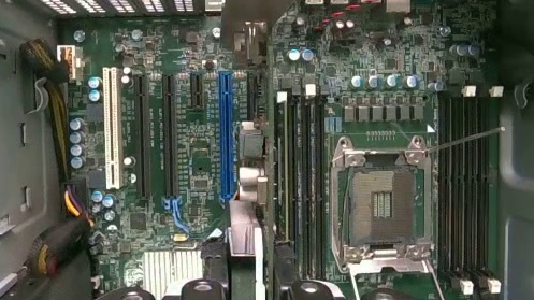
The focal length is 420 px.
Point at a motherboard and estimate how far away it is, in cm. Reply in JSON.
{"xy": [357, 100], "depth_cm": 31.0}
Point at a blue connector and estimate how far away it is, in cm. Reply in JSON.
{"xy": [226, 76], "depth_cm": 30.1}
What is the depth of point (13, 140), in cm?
23.8
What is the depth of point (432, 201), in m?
0.315
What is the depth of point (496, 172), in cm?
31.6
